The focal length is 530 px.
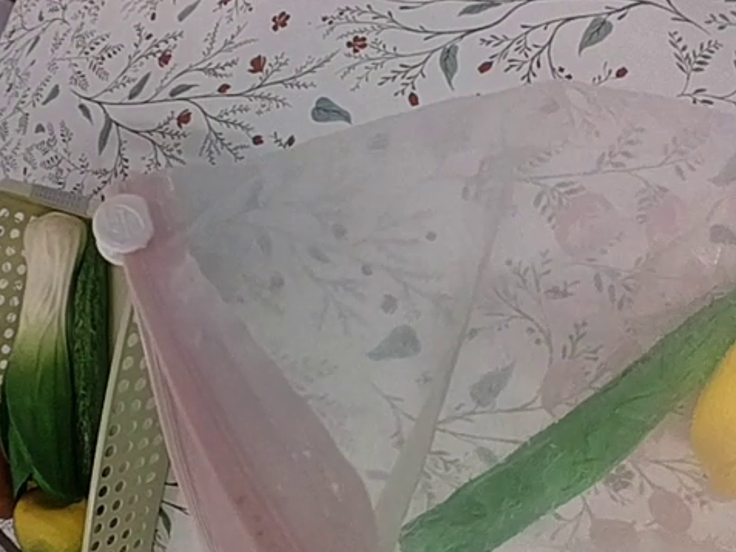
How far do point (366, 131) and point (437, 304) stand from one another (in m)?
0.120

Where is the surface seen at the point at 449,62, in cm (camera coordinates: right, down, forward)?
(5.3, -13.6, 31.6)

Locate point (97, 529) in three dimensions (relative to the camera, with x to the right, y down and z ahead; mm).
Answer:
(-176, 165, 285)

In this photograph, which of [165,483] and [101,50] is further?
[101,50]

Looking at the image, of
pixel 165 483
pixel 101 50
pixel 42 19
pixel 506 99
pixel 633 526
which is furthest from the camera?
pixel 42 19

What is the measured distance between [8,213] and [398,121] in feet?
1.069

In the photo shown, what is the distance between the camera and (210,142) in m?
0.376

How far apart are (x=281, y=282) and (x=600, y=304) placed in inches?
7.54

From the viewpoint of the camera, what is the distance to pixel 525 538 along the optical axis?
0.850 ft

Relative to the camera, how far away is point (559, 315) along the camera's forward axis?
10.89 inches

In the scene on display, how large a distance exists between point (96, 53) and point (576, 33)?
0.441 m

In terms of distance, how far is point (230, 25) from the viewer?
1.272 feet

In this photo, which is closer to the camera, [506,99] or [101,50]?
[506,99]

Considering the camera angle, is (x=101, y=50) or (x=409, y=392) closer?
(x=409, y=392)

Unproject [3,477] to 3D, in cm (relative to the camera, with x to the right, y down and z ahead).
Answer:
(-29.4, 16.0, 33.2)

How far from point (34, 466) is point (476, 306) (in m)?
0.328

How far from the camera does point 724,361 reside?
0.215 metres

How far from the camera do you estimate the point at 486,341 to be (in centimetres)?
28.8

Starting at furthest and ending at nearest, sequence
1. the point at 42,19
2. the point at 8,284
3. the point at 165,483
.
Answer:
the point at 42,19 > the point at 8,284 > the point at 165,483

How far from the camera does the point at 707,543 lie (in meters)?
0.221

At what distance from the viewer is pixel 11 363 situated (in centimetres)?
34.2

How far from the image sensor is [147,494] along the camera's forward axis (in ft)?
1.094

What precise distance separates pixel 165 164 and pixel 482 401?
294 millimetres
